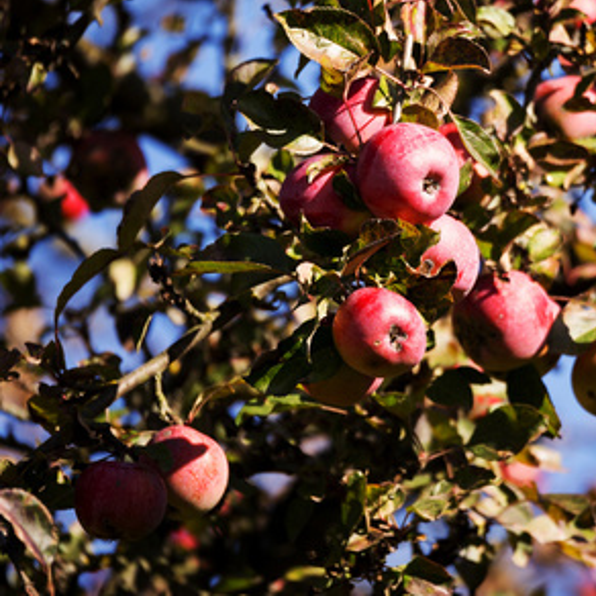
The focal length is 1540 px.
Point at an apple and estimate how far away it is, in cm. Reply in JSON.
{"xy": [409, 174], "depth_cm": 104.8}
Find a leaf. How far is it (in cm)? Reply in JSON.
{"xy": [329, 37], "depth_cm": 108.7}
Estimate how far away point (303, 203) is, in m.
1.102
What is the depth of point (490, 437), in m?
1.243
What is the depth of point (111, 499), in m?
1.114
